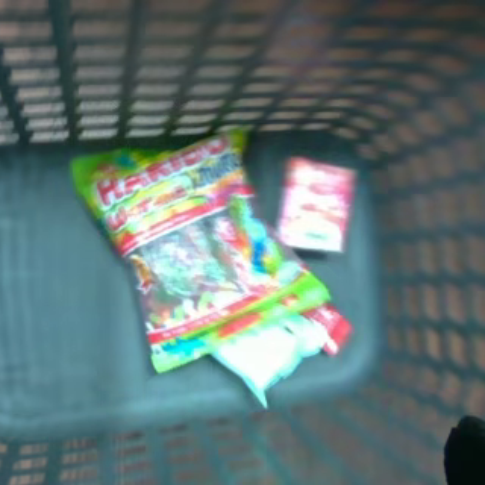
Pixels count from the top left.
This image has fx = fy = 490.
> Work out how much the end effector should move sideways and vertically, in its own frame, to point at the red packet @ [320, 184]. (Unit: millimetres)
104 right, 42 down
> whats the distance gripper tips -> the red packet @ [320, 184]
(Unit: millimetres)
351
